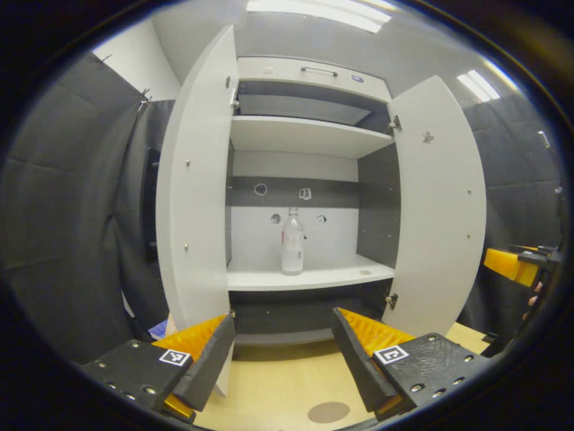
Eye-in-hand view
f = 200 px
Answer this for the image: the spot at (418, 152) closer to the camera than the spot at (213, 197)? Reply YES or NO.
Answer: NO.
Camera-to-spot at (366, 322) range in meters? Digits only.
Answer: 0.114
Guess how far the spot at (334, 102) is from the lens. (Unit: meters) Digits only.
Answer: 0.549
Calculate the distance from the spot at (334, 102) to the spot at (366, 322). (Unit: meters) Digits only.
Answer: 0.705
